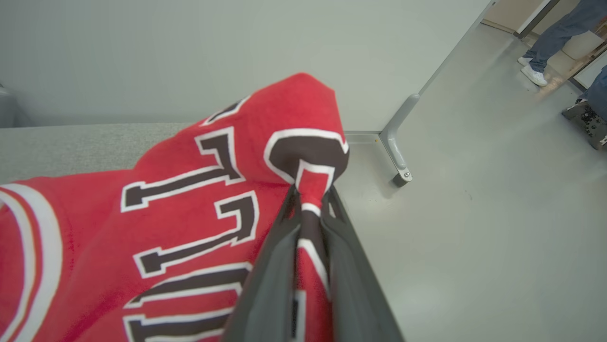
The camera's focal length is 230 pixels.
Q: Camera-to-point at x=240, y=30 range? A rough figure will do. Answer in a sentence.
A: The point at x=240, y=30 appears at a camera distance of 39 centimeters.
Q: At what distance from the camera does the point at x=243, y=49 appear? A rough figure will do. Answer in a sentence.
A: The point at x=243, y=49 appears at a camera distance of 42 centimeters.
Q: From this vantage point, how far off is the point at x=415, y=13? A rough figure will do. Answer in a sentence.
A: Seen from the camera, the point at x=415, y=13 lies at a depth of 44 centimeters.
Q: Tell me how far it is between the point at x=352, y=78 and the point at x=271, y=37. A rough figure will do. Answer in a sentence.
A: As the crow flies, the point at x=352, y=78 to the point at x=271, y=37 is 22 centimeters.
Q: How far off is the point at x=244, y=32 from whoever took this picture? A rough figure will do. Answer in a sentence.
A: Measured from the camera, the point at x=244, y=32 is 39 centimeters away.
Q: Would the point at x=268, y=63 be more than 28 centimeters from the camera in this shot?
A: yes
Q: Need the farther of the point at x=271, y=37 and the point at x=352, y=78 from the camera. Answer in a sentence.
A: Looking at the point at x=271, y=37 and the point at x=352, y=78, the one further back is the point at x=352, y=78.
